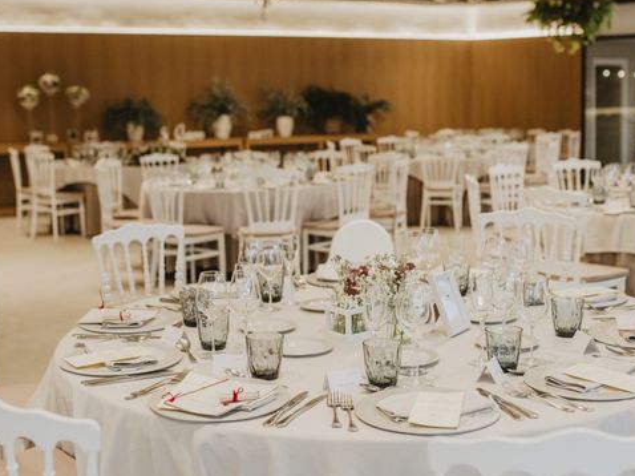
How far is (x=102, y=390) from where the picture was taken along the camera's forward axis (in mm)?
2721

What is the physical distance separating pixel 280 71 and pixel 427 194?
21.2 feet

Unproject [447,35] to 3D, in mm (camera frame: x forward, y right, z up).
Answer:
(18753, 2571, 4023)

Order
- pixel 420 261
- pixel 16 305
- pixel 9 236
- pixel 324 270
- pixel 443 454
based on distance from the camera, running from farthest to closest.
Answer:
pixel 9 236, pixel 16 305, pixel 324 270, pixel 420 261, pixel 443 454

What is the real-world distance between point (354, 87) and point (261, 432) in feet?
51.8

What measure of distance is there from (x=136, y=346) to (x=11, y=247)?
8.39 metres

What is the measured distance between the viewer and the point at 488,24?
61.2ft

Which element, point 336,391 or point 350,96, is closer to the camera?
point 336,391

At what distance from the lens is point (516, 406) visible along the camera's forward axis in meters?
2.47

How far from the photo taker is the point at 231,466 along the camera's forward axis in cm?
241

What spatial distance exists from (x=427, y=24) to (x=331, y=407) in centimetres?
1678

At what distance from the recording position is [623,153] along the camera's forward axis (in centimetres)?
1693

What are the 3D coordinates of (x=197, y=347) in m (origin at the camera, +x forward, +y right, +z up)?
(3.13, -0.39, -0.36)

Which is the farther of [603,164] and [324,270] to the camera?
[603,164]

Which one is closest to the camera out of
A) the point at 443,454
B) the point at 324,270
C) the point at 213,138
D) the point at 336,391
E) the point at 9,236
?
the point at 443,454

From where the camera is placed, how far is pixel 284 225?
7.80 metres

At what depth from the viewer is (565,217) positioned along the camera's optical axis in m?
4.79

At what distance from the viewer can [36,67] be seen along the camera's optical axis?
14.7 metres

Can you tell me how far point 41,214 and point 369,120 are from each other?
653cm

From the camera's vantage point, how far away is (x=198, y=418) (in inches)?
96.4

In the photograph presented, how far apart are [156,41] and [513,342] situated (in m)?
13.8

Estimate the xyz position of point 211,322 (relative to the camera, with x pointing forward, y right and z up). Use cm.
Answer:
(301, -33, -27)

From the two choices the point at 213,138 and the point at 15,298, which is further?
the point at 213,138
